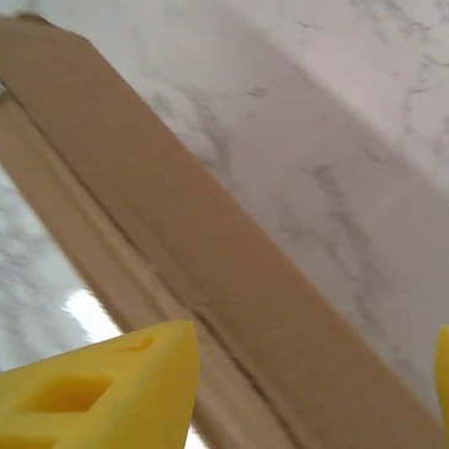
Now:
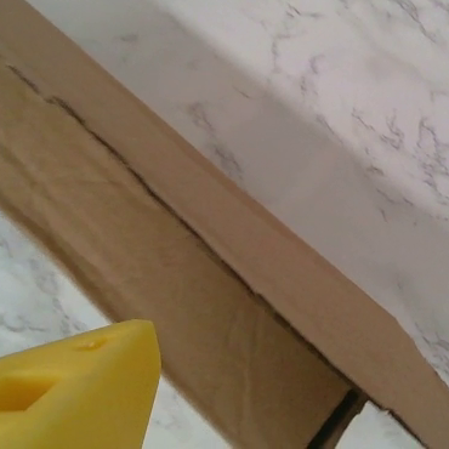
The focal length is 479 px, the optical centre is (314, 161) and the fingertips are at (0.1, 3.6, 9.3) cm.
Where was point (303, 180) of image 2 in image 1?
[435, 259]
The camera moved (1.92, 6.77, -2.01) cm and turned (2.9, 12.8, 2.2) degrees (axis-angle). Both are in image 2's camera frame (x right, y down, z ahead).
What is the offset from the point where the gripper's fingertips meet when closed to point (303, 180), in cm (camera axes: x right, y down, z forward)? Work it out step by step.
In image 1: (435, 259)
Lens distortion: small
With the camera's turn undone = (435, 259) rotated by (-2.9, -12.8, -2.2) degrees = (330, 279)
Disparity in y = 279 - 180 = 99 px
Pixels from centre = 279 - 161 = 118 px
Depth = (focal length * move down - pixels from centre * move ahead) / disparity = (479 * 6.77 - 118 * (-2.01)) / 99 = (3242.83 - (-237.18)) / 99 = 3480.01 / 99 = 35.2 cm
Right of the camera = (x - centre x) * depth / focal length = (303 - 314) * 35.2 / 479 = -0.8 cm
Down from the camera = (y - centre y) * depth / focal length = (180 - 161) * 35.2 / 479 = 1.4 cm
Offset = (right, down, depth) - fingertips = (-0.8, 1.4, 35.2) - (0.1, 3.6, 9.3) = (-0.9, -2.2, 25.9) cm
Would the fingertips close on that exact spot? no
